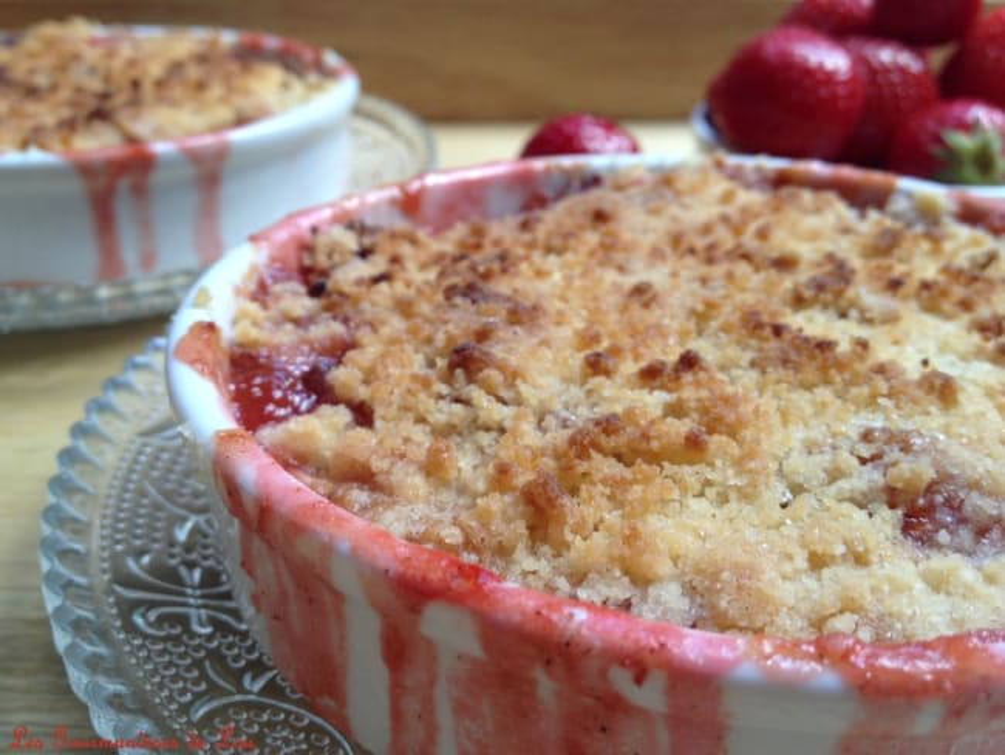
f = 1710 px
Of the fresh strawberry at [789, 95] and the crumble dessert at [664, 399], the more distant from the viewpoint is the fresh strawberry.
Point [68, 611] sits 8.6 inches from the camera.
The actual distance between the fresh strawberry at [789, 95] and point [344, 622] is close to 8.0 inches.
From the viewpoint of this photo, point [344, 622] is 7.8 inches away.
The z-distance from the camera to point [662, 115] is 19.6 inches.
